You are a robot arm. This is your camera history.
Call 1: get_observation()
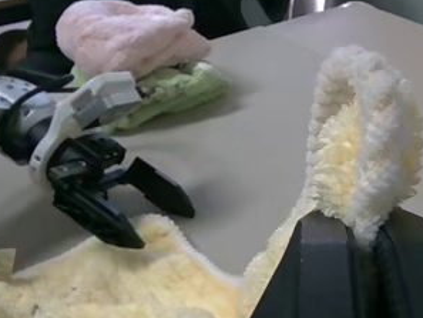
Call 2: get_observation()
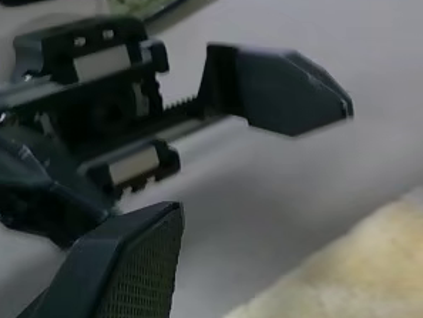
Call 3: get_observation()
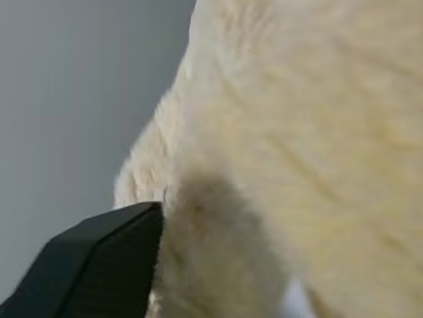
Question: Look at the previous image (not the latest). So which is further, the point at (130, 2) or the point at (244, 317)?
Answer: point at (130, 2)

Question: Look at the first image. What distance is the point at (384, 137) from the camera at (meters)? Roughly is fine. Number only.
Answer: 0.08

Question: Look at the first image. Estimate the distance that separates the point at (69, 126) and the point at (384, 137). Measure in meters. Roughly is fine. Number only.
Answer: 0.37

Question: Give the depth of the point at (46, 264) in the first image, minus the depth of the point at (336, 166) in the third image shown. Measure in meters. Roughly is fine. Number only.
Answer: 0.37

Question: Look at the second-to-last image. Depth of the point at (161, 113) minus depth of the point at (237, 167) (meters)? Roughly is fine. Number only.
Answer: -0.09

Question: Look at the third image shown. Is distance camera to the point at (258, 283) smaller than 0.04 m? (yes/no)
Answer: No

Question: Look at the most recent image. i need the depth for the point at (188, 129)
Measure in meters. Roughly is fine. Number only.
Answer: 0.10

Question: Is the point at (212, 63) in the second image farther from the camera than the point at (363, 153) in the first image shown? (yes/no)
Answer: Yes

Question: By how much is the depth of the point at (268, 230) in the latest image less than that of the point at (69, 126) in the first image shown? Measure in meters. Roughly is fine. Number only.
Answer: 0.35

